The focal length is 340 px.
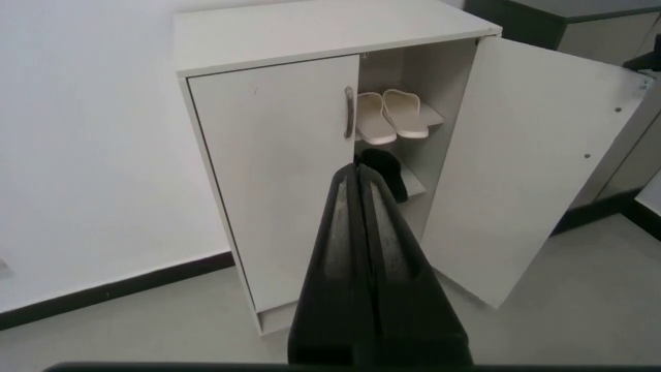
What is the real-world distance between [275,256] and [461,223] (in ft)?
1.56

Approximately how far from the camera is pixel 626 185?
1.33m

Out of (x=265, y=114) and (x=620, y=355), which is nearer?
(x=265, y=114)

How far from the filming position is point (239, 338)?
100.7 cm

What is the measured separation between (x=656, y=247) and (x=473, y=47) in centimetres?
132.1

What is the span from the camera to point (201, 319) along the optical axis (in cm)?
104.1

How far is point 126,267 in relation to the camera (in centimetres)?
102.3

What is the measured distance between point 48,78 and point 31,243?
1.555 ft

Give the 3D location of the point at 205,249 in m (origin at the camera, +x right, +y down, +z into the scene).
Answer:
(-0.407, 0.192, 1.090)

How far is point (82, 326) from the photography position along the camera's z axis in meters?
1.01

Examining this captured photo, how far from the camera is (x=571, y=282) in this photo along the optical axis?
1.20m

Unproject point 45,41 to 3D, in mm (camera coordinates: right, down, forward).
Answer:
(-525, -275, 613)

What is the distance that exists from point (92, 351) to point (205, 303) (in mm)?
328

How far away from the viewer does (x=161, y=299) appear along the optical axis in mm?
1077

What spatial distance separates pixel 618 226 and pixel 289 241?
1.43 metres

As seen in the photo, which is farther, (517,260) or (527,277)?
(527,277)

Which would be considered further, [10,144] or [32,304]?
[32,304]

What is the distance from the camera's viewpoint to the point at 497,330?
1.07 metres

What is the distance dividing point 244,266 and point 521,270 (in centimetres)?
66.0

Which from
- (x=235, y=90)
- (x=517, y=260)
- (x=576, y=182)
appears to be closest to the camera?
(x=235, y=90)

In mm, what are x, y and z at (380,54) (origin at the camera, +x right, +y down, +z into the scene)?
(130, -350, 858)

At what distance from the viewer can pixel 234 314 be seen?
1056 millimetres

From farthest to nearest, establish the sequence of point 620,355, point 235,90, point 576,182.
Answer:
1. point 620,355
2. point 576,182
3. point 235,90
